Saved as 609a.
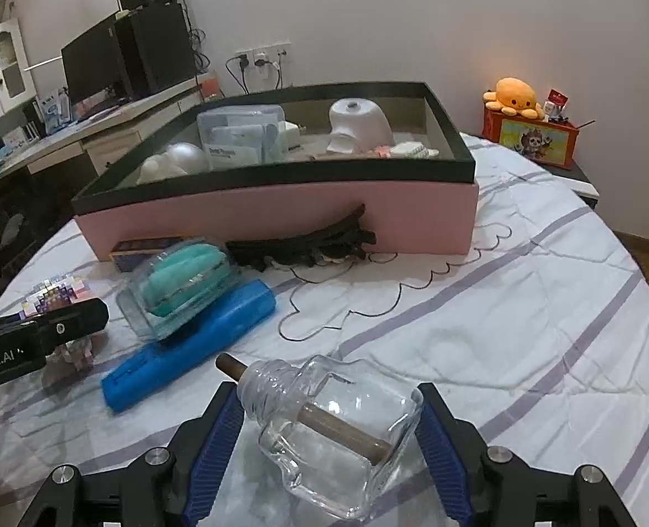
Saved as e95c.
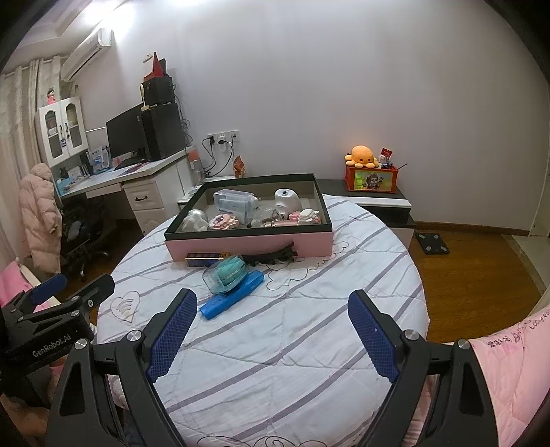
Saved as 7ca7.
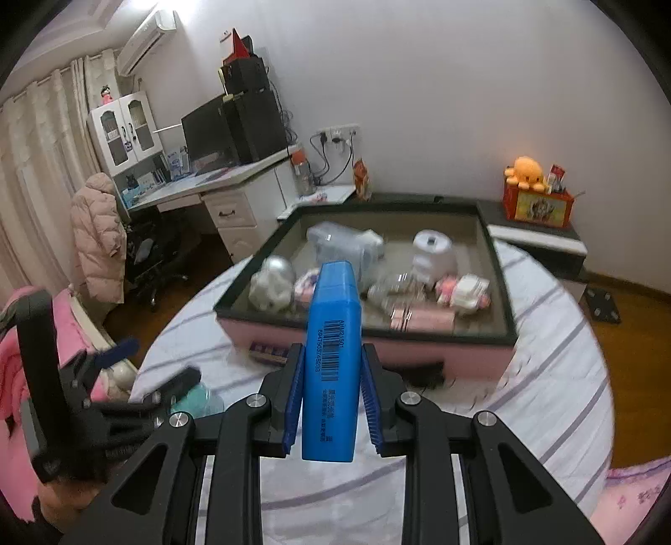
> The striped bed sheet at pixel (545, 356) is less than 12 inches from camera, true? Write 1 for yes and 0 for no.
1
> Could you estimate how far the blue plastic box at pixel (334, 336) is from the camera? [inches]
4.4 inches
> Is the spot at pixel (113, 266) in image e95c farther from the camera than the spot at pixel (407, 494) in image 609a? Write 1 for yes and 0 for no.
1
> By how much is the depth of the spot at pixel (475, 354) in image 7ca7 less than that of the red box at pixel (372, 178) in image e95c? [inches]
39.3 inches
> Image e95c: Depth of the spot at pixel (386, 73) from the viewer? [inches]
36.2 inches
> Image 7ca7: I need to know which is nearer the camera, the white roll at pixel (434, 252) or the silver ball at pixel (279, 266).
the white roll
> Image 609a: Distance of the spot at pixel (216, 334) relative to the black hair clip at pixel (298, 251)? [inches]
2.7 inches
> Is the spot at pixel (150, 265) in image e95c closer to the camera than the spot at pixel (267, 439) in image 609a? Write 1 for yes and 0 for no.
0
